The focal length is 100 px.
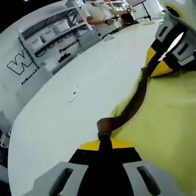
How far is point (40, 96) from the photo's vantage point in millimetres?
517

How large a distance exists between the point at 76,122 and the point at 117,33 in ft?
3.552

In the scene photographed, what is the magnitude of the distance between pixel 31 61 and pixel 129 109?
2520 millimetres

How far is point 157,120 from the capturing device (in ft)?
0.348

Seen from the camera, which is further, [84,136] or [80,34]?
[80,34]

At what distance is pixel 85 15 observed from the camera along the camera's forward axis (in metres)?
0.917

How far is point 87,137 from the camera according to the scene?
0.152 metres

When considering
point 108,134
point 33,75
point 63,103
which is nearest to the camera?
point 108,134

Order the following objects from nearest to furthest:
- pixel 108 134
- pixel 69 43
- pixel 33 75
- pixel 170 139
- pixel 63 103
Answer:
pixel 170 139
pixel 108 134
pixel 63 103
pixel 33 75
pixel 69 43

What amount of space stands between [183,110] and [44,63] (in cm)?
218.2

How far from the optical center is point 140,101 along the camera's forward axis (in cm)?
14.6

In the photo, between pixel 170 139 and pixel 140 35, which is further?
pixel 140 35

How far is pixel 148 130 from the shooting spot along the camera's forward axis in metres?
0.105

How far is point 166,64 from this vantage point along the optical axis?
0.126 m

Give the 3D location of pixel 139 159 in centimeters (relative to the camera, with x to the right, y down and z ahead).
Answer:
(3.2, 5.0, 6.0)

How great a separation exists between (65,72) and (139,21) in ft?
5.918

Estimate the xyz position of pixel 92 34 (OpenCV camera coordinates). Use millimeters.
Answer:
(-156, -1513, 1921)

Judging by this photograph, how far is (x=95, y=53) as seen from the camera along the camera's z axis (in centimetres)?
55.7

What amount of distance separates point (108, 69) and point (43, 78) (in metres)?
0.823

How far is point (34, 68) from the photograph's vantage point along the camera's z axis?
188.2cm

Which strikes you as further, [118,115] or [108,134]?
[118,115]

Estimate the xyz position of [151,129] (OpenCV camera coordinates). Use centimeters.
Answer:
(6.8, 4.0, 10.3)

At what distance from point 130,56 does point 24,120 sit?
60.1cm
